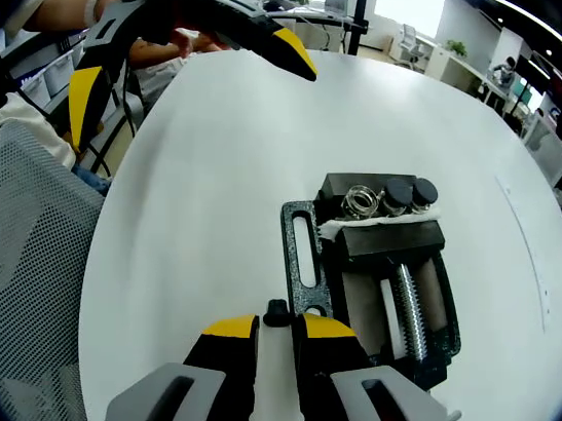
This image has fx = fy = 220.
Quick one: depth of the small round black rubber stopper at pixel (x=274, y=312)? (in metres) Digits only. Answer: 0.123
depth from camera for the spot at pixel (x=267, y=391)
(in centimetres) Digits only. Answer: 10.3
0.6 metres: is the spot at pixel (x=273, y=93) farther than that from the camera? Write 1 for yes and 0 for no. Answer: 0
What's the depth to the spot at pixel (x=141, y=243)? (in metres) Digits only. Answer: 0.153
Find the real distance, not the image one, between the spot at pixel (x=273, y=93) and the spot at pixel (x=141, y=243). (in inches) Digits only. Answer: 10.4
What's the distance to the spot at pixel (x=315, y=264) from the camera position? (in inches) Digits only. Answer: 6.0
